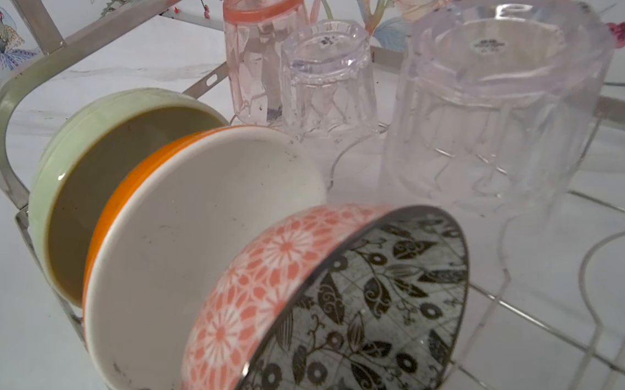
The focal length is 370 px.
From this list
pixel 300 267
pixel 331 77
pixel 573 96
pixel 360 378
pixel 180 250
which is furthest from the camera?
pixel 331 77

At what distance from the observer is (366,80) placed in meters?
0.217

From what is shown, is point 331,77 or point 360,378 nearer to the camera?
point 360,378

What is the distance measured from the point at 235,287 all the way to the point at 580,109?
13.9cm

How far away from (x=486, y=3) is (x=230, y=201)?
133mm

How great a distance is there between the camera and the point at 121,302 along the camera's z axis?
0.375 ft

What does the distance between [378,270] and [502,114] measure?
0.072m

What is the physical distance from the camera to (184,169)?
0.118m

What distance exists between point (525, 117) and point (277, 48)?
15.4cm

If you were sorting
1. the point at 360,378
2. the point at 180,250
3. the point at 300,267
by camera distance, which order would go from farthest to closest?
the point at 360,378
the point at 180,250
the point at 300,267

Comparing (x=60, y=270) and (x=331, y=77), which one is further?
(x=331, y=77)

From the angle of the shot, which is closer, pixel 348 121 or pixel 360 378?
pixel 360 378

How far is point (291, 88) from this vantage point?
0.224 m

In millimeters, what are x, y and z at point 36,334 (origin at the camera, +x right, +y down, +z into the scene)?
(-209, 100, 245)

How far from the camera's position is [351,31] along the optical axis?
8.54 inches

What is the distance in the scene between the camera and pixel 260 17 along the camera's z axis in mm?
241

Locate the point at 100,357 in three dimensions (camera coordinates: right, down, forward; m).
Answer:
(-0.072, 0.052, 0.114)

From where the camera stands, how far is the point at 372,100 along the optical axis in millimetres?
230

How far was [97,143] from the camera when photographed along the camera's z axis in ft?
0.443

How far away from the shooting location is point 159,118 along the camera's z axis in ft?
0.505

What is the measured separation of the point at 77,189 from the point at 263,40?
6.26 inches

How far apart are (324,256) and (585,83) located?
117 mm

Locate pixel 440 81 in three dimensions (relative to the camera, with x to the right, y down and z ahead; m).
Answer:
(0.050, -0.043, 0.164)
